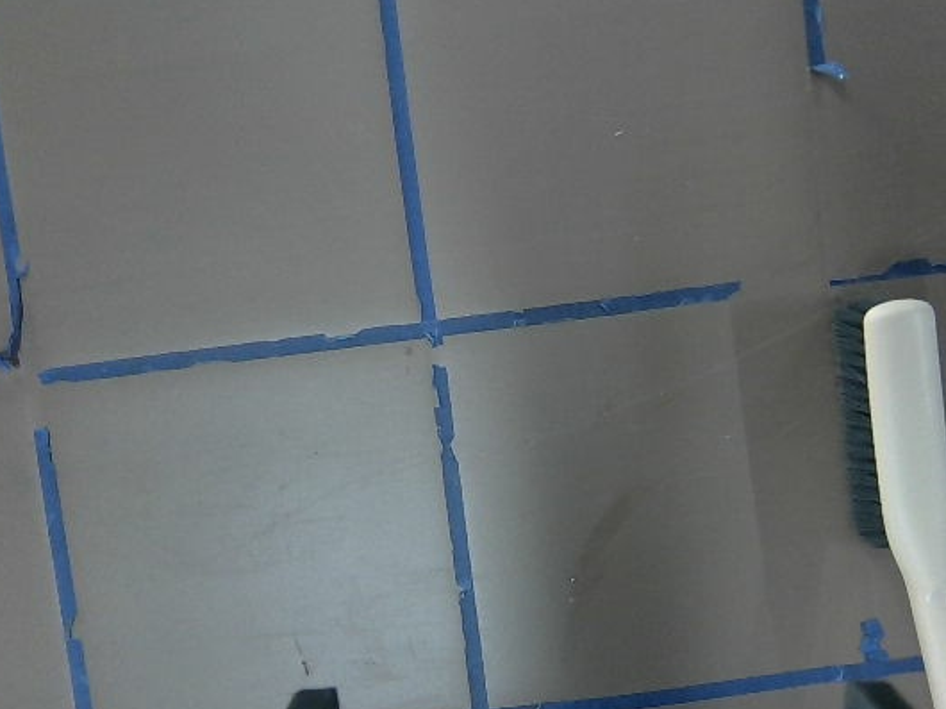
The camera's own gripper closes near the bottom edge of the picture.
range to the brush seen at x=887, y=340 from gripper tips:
34.6 cm
